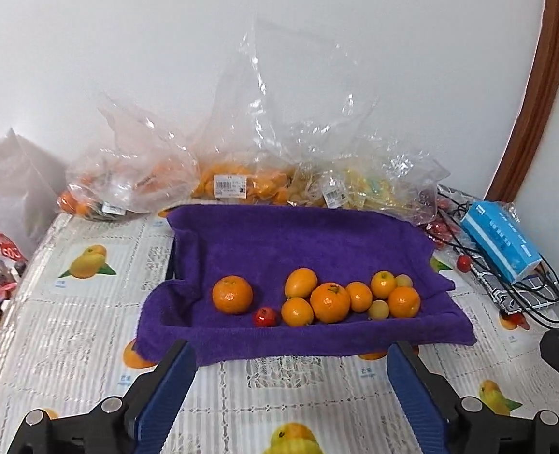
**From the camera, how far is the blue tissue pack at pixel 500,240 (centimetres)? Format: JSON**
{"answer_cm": 40.0}

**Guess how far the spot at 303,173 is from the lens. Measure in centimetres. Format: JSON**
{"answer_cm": 44.6}

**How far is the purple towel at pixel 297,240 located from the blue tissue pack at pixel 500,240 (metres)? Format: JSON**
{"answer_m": 0.346}

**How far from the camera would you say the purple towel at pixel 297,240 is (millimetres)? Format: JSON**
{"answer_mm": 418}

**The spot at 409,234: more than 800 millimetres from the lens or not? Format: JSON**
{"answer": false}

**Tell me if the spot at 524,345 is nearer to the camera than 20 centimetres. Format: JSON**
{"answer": false}

